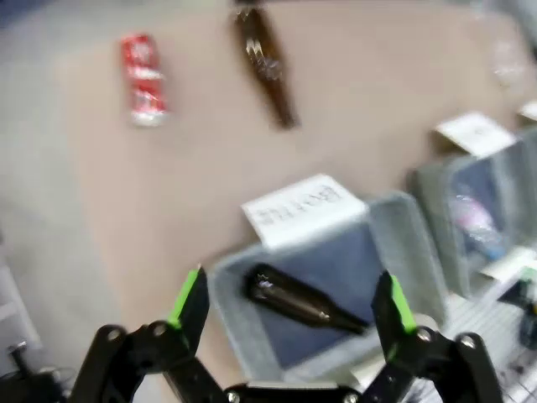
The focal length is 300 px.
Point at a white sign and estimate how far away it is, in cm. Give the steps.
Pixel: (291, 216)
Edge pixels: (255, 230), (349, 192)
Size in pixels = sqrt((349 - 255)^2 + (230 - 192)^2) = 101 px
Actual size: about 11.5 cm
Distance from the camera = focal length * actual size / size in pixels = 300 * 11.5 / 101 = 34.2 cm
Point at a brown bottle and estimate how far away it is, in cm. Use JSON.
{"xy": [258, 42], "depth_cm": 35.5}
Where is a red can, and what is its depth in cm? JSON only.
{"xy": [138, 48], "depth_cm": 35.1}
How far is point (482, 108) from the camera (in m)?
0.46
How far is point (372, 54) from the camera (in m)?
0.41
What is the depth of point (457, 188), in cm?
45.2
